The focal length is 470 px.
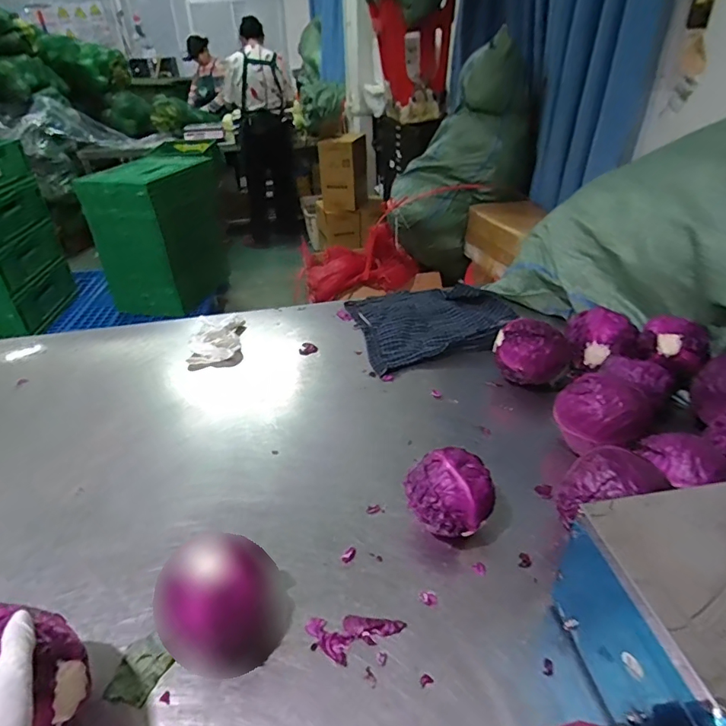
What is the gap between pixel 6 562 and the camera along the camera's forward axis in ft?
1.955

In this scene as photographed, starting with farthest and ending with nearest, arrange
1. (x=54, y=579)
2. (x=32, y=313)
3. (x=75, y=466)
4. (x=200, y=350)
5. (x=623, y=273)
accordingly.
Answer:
1. (x=32, y=313)
2. (x=200, y=350)
3. (x=623, y=273)
4. (x=75, y=466)
5. (x=54, y=579)

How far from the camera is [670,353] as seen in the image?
0.756 meters

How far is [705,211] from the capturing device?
0.747m

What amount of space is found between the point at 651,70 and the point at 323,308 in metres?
1.243

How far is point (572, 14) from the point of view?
169.7cm

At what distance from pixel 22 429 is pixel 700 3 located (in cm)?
192.9

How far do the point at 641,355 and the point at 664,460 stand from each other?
26.8cm

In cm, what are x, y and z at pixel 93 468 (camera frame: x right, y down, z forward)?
(-42.8, 16.7, 75.2)

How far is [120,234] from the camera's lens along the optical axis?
87.78 inches

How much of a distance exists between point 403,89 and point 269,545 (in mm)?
2347

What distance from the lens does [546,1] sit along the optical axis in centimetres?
186.3

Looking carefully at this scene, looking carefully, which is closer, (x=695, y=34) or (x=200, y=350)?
(x=200, y=350)

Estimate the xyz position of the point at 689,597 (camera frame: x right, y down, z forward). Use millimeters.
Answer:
(254, 182, 369)

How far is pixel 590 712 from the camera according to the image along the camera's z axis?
442mm

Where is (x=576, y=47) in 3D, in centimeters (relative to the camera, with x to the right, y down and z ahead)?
(75.8, -112.0, 168.3)

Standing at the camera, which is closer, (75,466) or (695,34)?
(75,466)

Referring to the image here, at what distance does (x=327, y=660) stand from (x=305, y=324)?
730mm

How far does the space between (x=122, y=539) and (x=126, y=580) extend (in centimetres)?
7.0

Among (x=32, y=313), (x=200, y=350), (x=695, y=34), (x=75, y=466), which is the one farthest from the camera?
(x=32, y=313)

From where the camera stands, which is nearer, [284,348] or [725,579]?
[725,579]

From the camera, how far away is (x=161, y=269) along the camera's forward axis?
232.0cm

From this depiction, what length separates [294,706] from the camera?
46.4cm
